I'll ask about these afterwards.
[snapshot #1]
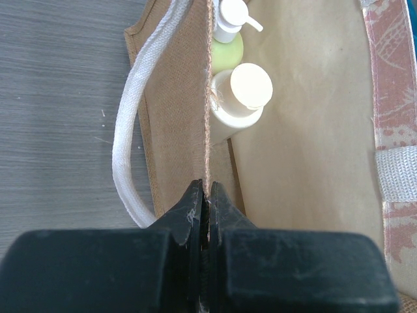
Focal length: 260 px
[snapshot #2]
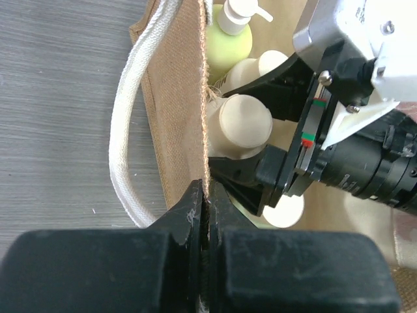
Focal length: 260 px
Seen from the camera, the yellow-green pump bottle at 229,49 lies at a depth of 11 inches.
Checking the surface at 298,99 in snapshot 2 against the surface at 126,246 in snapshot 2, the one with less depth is the surface at 126,246 in snapshot 2.
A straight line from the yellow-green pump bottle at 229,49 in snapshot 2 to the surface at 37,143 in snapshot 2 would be 10 inches long.
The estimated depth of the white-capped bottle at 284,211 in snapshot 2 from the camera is 9 inches.
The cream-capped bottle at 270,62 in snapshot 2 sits 10 inches from the camera.
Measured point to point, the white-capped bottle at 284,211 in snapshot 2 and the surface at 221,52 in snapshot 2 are 7 inches apart.
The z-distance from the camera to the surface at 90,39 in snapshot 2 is 14 inches.
